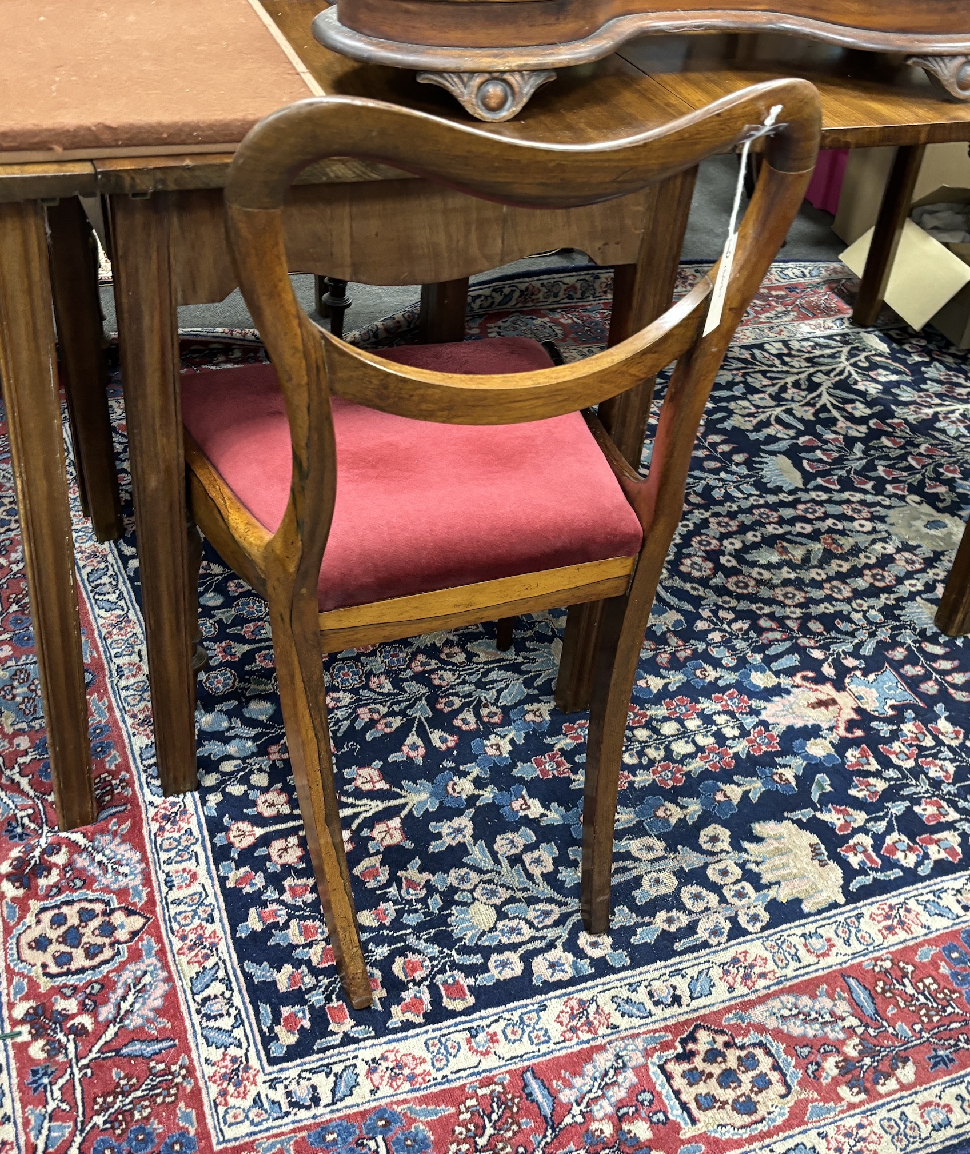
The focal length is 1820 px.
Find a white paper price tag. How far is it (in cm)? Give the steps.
Location: (721, 285)
Endpoints: (705, 336), (735, 232)
Apparent span = sqrt((735 - 705)**2 + (336 - 232)**2) = 108 px
True span ~ 9.6 cm
Distance from the camera = focal length * true span / apparent span = 1820 * 9.6 / 108 = 161.8 cm
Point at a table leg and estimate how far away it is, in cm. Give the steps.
Location: (157, 470)
Endpoints: (139, 198), (180, 788)
Apparent span = sqrt((180 - 139)**2 + (788 - 198)**2) = 591 px
True span ~ 62.2 cm
Distance from the camera = focal length * true span / apparent span = 1820 * 62.2 / 591 = 191.5 cm
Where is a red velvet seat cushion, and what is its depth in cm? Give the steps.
Location: (421, 479)
Endpoints: (186, 427), (639, 524)
Apparent span = sqrt((639 - 186)**2 + (524 - 427)**2) = 463 px
True span ~ 46.6 cm
Distance from the camera = focal length * true span / apparent span = 1820 * 46.6 / 463 = 183.2 cm
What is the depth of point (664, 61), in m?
2.066
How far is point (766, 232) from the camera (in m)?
1.593
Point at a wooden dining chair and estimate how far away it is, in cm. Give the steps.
Location: (459, 440)
Endpoints: (342, 980), (570, 149)
Apparent span = sqrt((570 - 342)**2 + (980 - 149)**2) = 862 px
True span ~ 84.1 cm
Distance from the camera = focal length * true span / apparent span = 1820 * 84.1 / 862 = 177.6 cm
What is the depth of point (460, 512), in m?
1.789
